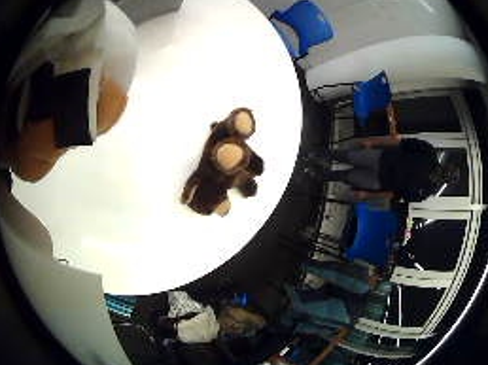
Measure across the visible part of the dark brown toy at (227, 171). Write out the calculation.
True span: about 18.7 cm
Edge pixels: (208, 215), (253, 116)
Span in the image = sqrt((253 - 208)^2 + (215 - 116)^2) = 109 px
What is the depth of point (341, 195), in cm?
219.7
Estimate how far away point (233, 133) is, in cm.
20.6
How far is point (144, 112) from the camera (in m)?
0.230
